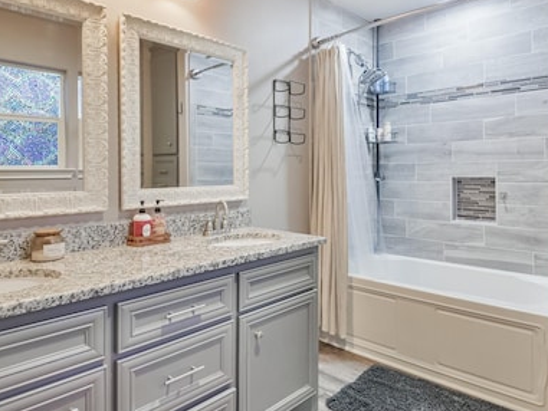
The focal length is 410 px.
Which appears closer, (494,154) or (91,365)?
(91,365)

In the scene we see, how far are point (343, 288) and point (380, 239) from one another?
2.75 ft

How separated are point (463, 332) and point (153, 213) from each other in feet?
5.86

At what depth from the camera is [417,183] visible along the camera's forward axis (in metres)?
3.29

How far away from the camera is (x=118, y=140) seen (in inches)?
77.6

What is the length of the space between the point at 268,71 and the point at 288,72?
19 cm

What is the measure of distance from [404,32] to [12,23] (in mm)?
2755

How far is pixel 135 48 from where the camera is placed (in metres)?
1.97

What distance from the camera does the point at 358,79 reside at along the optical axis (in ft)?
10.5

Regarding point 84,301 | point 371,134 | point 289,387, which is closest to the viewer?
point 84,301

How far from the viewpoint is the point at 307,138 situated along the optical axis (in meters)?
2.91

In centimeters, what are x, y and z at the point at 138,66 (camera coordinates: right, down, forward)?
(-64, -67, 200)

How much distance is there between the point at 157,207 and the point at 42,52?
0.82 meters

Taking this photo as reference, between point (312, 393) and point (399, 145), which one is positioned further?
point (399, 145)

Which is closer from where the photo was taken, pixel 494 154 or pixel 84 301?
pixel 84 301

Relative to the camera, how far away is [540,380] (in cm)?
203

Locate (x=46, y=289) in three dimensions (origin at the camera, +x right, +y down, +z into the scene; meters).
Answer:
(-0.67, 0.24, 1.32)

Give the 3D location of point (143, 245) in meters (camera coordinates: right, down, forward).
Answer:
(-0.60, 0.18, 1.99)

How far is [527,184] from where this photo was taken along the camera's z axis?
2730 mm

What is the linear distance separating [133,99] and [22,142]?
1.63 feet

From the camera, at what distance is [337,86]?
9.00 feet

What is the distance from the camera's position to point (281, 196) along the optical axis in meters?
2.78

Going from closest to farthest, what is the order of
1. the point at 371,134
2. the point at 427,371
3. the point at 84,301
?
the point at 84,301
the point at 427,371
the point at 371,134
